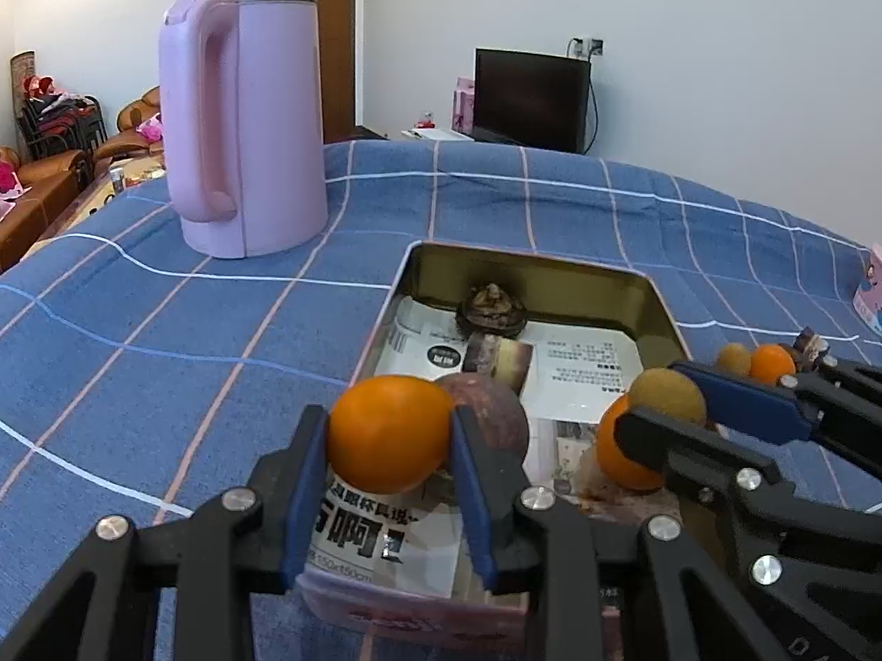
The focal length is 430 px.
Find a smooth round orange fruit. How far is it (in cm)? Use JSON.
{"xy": [390, 426], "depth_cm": 10.7}
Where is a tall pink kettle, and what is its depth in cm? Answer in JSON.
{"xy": [238, 56], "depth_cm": 24.7}
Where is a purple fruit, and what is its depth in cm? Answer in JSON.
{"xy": [503, 420], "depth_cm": 13.9}
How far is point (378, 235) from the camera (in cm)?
36.5
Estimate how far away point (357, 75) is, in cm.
388.6
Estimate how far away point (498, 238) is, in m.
0.363
